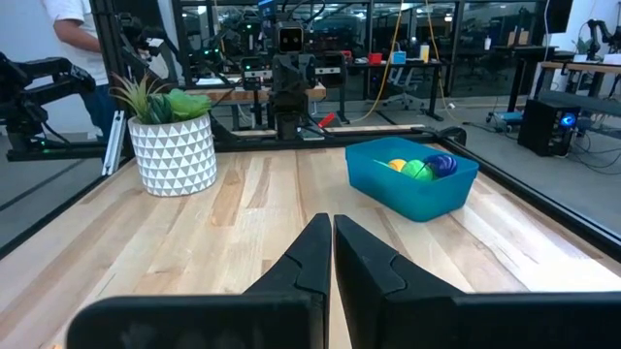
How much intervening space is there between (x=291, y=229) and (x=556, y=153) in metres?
3.66

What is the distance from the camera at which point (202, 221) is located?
45.7 centimetres

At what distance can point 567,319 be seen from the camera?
0.04 metres

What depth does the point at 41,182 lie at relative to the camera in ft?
8.30

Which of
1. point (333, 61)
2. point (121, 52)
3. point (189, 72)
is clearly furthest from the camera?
point (189, 72)

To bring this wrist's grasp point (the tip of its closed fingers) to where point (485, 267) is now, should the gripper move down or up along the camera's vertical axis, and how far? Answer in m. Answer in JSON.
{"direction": "down", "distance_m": 0.086}

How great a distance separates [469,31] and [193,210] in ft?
16.58

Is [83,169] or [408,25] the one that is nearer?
[83,169]

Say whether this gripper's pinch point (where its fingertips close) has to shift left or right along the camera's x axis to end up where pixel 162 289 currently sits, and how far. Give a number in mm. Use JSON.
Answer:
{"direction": "left", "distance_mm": 164}

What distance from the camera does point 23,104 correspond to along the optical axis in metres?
0.68

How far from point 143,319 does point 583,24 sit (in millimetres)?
4660

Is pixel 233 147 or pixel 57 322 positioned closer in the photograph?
pixel 57 322

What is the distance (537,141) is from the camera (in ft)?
10.45

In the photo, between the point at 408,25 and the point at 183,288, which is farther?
the point at 408,25

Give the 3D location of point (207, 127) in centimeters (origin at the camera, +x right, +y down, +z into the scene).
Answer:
(-17.4, -7.9, 54.2)

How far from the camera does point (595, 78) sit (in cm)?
330.1

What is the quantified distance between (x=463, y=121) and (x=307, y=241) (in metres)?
4.87

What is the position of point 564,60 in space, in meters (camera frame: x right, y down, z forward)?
(2.698, -1.195, 3.318)

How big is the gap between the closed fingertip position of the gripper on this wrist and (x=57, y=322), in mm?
327

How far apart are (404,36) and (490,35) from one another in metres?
1.22

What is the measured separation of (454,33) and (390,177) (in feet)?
15.65

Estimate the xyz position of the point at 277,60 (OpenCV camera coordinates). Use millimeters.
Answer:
(-52, -190, 533)

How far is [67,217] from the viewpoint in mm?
471

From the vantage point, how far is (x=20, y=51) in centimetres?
301.4

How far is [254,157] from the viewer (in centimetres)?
70.8

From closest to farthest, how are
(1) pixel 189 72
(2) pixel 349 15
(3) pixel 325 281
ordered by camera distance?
(3) pixel 325 281 → (1) pixel 189 72 → (2) pixel 349 15

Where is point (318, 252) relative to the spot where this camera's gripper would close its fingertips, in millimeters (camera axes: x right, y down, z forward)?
(-8, 0, -33)
